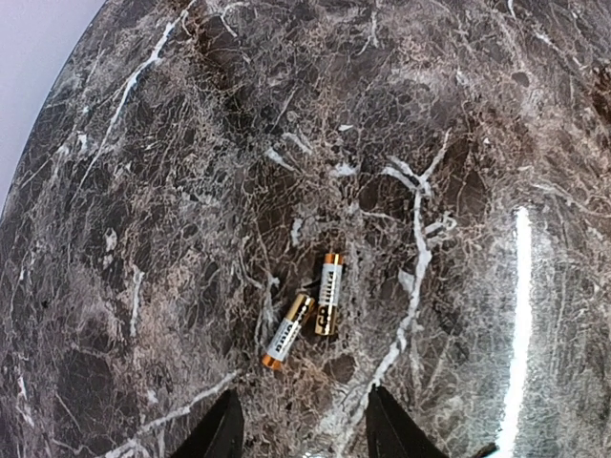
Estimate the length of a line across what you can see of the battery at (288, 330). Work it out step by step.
Actual span ≈ 4.3 cm
Edges: (268, 366), (308, 295)
Span in pixels = √((308 − 268)² + (366 − 295)²) = 81 px
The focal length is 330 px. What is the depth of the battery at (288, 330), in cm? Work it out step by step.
Distance = focal length × actual span / span in pixels = 330 × 4.3 / 81 = 17.5 cm
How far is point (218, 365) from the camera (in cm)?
17.3
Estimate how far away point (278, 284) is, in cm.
18.1
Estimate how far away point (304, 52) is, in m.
0.227
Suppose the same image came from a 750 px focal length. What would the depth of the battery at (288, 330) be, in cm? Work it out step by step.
Distance = focal length × actual span / span in pixels = 750 × 4.3 / 81 = 39.8 cm
